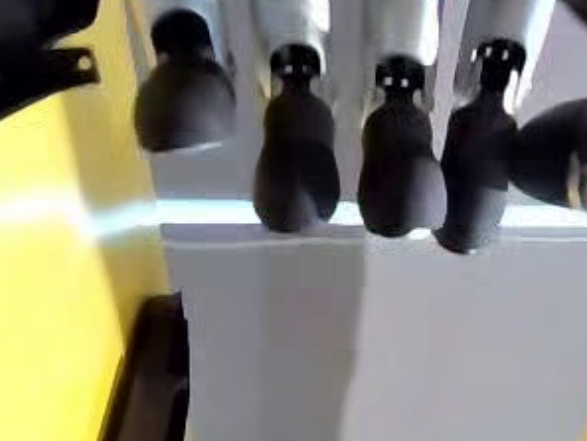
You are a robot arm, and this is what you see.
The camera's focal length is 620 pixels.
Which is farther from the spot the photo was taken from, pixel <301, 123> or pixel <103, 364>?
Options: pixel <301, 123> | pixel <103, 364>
pixel <103, 364>
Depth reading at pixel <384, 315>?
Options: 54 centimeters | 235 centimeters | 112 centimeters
112 centimeters
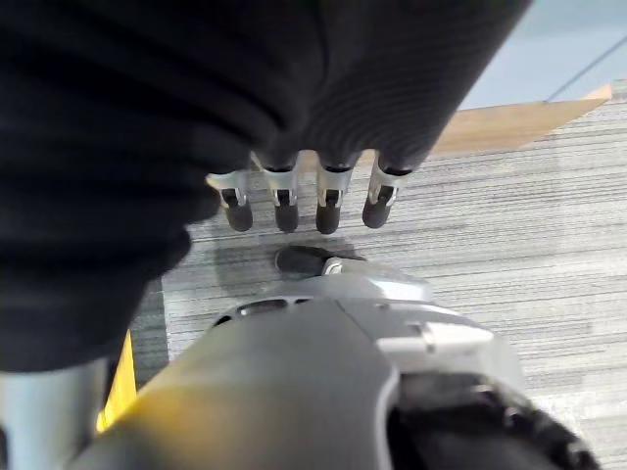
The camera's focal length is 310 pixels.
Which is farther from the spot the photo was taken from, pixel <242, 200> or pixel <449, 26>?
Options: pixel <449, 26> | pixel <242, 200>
pixel <242, 200>
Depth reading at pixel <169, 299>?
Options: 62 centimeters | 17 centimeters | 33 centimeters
62 centimeters
